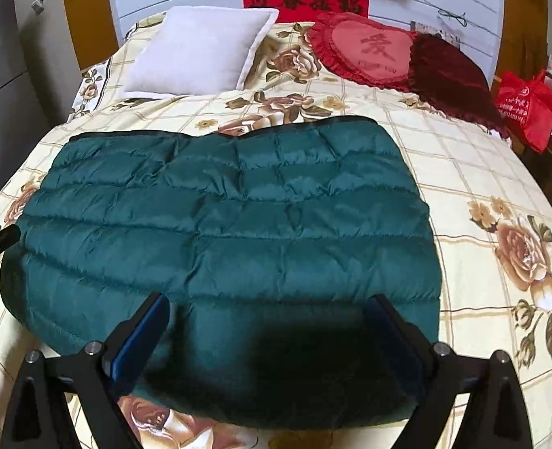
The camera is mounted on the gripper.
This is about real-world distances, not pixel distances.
Can you estimate how far the spot at x=256, y=128 is from the spot at x=175, y=335? Answer: 14.5 in.
How far away from the viewer does the spot at x=146, y=215 sit? Answer: 6.3 in.
What depth would a depth sensor at the camera report for the spot at x=156, y=106? Answer: 20.2 in.
